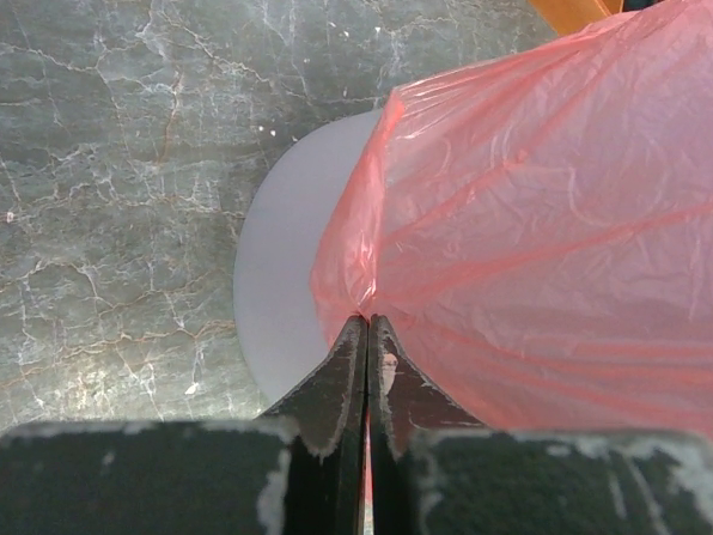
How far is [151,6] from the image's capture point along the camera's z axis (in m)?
0.22

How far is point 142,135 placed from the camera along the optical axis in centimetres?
22.0

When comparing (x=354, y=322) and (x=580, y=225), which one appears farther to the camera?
(x=580, y=225)

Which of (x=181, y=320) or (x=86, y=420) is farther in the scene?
(x=181, y=320)

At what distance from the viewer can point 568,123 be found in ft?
0.59

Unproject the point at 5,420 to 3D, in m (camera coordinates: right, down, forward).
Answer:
(-0.131, 0.057, 0.197)

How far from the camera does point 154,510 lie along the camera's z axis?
0.03 meters

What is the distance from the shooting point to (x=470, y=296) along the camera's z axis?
0.18m

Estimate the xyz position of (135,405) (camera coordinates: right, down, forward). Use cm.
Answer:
(-9.7, 6.0, 23.0)

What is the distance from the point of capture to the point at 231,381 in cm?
26.2

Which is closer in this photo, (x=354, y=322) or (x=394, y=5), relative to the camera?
(x=354, y=322)

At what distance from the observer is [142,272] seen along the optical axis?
226mm

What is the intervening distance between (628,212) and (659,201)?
0.035 feet

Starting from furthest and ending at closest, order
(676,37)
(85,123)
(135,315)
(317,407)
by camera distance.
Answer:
(135,315), (85,123), (676,37), (317,407)

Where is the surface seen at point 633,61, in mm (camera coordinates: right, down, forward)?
(97, -72, 176)

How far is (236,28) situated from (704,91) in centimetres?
19.7

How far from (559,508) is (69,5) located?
23.5 cm

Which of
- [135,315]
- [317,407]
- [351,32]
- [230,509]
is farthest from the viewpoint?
[351,32]

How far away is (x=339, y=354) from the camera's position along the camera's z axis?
11.0 centimetres

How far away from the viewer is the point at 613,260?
176mm

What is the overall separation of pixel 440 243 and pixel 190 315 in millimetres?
125

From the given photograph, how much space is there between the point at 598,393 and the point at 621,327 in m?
0.02

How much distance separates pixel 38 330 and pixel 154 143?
0.290 feet
